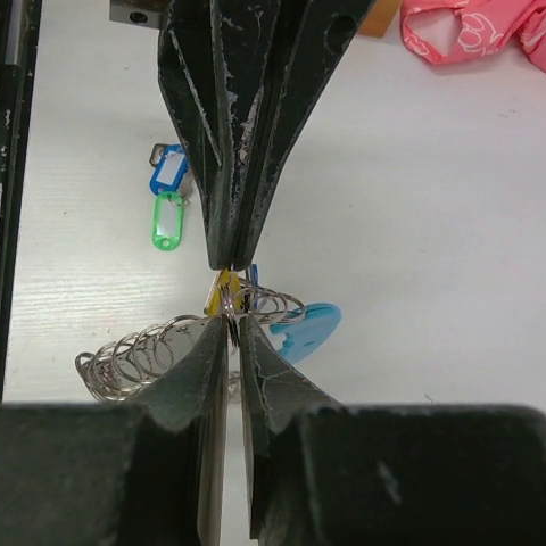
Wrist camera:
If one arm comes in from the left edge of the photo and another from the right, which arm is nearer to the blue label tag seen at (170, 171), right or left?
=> left
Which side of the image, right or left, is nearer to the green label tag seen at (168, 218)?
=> left
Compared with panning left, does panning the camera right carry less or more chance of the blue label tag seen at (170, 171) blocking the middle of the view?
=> less
